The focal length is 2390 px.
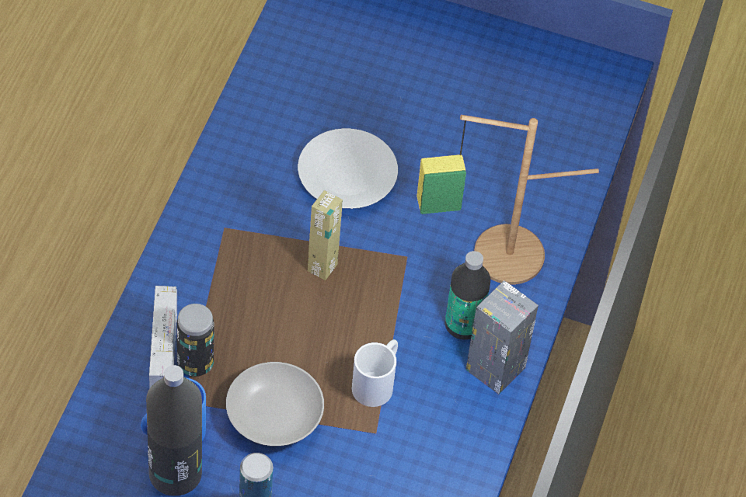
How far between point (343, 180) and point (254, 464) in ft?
2.296

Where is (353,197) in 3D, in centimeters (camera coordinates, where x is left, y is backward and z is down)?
(3.4, -431.0, -9.2)

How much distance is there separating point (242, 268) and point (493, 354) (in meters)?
0.497

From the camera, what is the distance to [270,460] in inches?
151.35

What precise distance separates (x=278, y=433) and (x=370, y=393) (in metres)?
0.169

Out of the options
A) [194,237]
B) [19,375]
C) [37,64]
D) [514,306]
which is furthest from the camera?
[37,64]

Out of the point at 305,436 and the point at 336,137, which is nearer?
the point at 305,436

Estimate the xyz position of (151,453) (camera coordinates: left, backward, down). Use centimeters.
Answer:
(35.8, -387.2, 33.3)

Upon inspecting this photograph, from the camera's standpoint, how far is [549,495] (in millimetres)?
3635

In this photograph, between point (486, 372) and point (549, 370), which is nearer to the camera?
point (486, 372)

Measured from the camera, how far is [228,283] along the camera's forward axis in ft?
13.766

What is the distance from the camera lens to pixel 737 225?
17.964 feet

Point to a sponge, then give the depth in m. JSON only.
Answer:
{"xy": [440, 184], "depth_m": 3.988}

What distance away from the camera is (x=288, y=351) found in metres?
4.122

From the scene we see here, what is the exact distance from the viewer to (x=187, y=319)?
3979 millimetres

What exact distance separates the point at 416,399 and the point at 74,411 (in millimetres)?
578

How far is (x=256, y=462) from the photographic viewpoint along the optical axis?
383.9 cm

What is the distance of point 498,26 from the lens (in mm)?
4575
